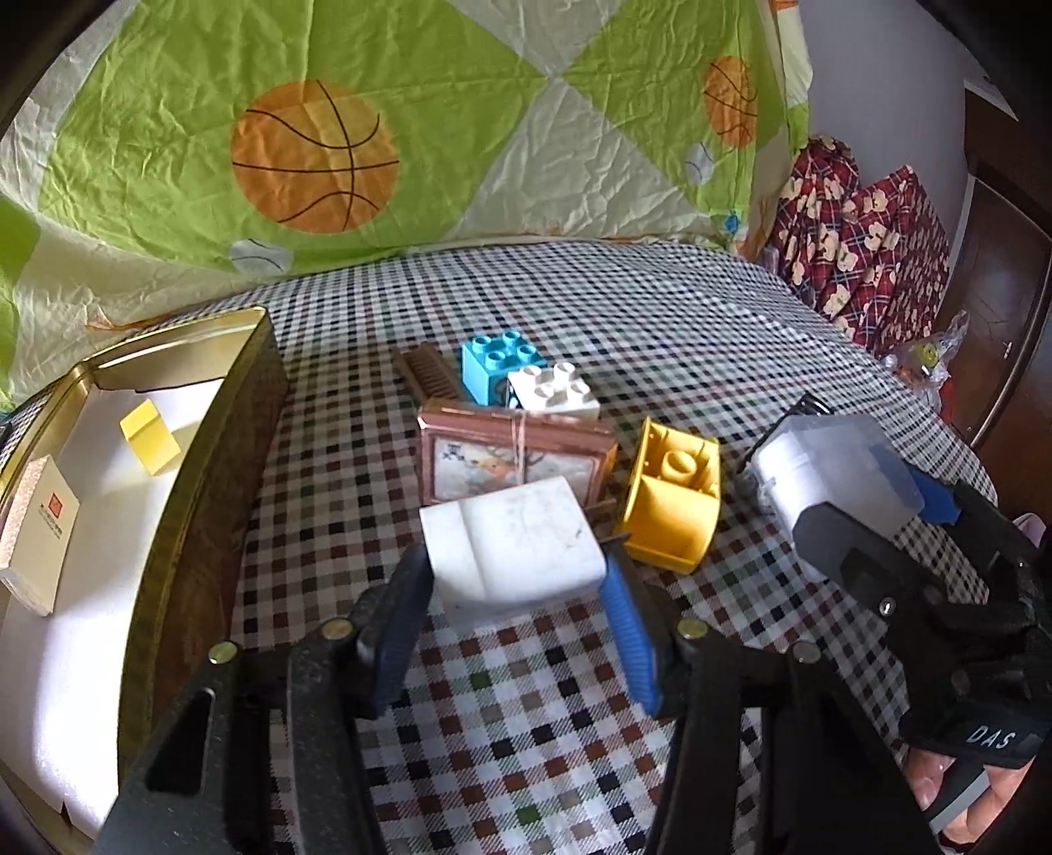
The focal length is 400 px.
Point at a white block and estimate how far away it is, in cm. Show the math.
Pixel: (520, 540)
Edges: (433, 571), (591, 531)
Size in pixels = sqrt((591 - 433)^2 + (571 - 531)^2) = 163 px
Physical size ≈ 4.6 cm
Distance = focal length * physical size / size in pixels = 400 * 4.6 / 163 = 11.3 cm
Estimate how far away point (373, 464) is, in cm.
18.2
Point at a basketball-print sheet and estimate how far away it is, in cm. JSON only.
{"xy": [316, 158], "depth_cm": 25.2}
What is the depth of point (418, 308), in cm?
29.9
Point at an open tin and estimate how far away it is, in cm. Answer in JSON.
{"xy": [198, 474], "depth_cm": 11.3}
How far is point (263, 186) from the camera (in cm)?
24.4
